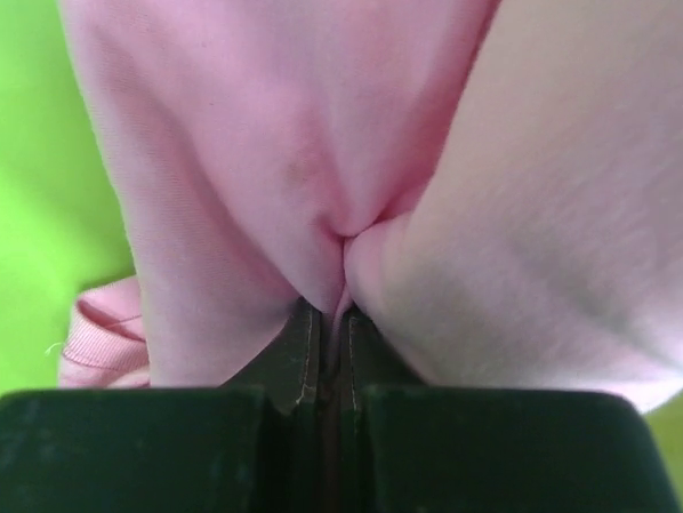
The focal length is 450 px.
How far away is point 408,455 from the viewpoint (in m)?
0.04

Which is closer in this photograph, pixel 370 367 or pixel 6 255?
pixel 370 367

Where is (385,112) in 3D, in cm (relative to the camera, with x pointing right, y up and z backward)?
(1.2, 3.8, -11.7)

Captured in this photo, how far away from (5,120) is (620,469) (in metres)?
0.17

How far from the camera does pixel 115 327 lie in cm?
15.4

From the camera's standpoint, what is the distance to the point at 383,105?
117 millimetres

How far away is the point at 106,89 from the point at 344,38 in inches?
2.47

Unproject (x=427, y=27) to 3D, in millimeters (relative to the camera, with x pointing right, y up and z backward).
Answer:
(21, 56, -110)

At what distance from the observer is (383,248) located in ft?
0.42

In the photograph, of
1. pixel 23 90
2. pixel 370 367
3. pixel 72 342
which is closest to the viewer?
pixel 370 367

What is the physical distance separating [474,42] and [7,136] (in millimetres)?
141

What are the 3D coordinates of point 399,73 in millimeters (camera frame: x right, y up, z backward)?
(15, 47, -114)

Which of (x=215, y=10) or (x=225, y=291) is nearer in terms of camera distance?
(x=215, y=10)

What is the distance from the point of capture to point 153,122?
12.2cm

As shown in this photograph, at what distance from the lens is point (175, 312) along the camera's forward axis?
5.46 inches

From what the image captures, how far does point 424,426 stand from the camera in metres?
0.04

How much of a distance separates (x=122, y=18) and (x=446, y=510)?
0.415 ft

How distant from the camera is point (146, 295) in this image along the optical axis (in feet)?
0.45

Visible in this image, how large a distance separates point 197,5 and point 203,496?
0.12 m

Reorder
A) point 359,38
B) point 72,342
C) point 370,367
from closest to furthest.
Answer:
point 370,367, point 359,38, point 72,342

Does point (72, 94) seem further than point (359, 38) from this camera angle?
Yes

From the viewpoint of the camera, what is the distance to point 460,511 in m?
0.03
